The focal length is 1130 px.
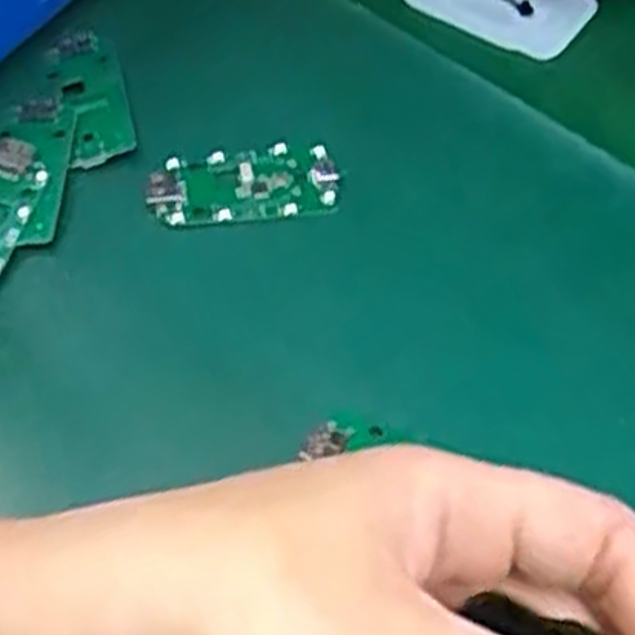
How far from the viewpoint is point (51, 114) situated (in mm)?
393

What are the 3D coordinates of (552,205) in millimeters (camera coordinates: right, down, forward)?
(74, -36, 364)

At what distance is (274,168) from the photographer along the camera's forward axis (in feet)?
1.268

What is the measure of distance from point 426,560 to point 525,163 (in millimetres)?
208

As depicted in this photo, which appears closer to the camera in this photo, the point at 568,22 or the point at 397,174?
the point at 397,174

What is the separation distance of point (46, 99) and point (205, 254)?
88 millimetres

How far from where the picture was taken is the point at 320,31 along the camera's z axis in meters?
0.419

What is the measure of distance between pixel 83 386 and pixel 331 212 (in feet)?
0.325

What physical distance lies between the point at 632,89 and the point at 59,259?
1.153 m

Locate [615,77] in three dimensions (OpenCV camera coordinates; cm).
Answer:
(35.8, -28.9, 137.4)

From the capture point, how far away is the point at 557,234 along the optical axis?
35.6cm

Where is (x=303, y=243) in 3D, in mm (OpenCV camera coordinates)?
(-4, -24, 369)

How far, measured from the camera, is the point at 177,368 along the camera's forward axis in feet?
1.166

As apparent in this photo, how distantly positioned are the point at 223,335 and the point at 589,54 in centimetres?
107.9

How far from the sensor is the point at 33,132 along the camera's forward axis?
38.7 centimetres

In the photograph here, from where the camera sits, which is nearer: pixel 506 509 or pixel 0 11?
pixel 506 509

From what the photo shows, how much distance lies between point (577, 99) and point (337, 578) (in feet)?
4.217

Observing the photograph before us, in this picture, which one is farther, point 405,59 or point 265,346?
point 405,59

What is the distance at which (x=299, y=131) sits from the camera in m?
0.394

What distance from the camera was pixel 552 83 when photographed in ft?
4.353

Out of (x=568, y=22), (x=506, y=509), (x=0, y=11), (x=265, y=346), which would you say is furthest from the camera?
(x=568, y=22)

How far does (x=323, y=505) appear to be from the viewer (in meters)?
0.188

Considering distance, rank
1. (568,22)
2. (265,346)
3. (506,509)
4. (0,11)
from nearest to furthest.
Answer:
(506,509)
(265,346)
(0,11)
(568,22)
